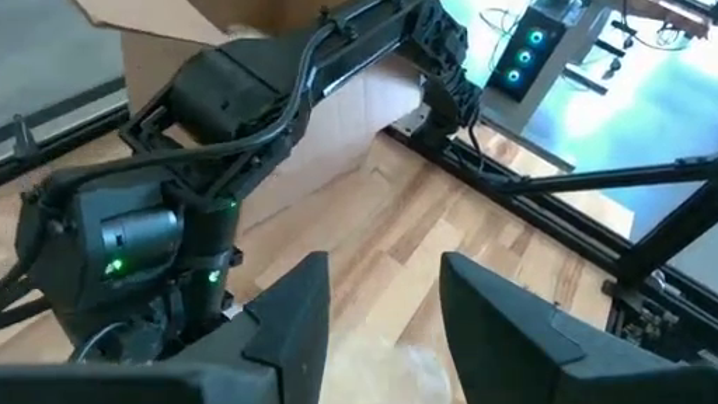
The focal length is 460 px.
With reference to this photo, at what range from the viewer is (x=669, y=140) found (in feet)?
8.383

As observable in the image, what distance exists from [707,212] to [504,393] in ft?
2.138

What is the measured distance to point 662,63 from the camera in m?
3.231

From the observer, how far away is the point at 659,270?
0.687 metres

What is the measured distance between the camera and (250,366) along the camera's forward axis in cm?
5.7

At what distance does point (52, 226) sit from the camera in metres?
0.220

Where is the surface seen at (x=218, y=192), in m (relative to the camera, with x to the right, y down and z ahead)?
(-0.080, -0.005, 0.255)

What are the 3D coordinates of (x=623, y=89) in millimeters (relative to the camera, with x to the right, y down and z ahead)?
(1635, -700, 2829)

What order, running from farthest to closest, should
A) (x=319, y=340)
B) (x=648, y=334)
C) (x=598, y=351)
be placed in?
1. (x=648, y=334)
2. (x=319, y=340)
3. (x=598, y=351)

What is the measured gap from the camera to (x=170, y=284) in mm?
282

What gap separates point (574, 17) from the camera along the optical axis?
78.48 inches

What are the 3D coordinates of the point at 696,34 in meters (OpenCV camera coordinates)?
(1.184, -0.589, 1.605)

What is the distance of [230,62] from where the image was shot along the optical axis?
271mm

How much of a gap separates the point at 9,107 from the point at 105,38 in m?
0.593

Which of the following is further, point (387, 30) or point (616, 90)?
point (616, 90)

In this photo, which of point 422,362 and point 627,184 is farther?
point 627,184

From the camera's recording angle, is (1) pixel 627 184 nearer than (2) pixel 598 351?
No

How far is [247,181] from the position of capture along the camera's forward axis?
0.851 ft

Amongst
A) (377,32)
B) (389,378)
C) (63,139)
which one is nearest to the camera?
(377,32)

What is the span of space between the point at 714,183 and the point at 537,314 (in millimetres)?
629

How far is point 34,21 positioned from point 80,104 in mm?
661

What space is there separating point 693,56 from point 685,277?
3.456 metres

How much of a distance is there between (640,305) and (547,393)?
29.07 inches
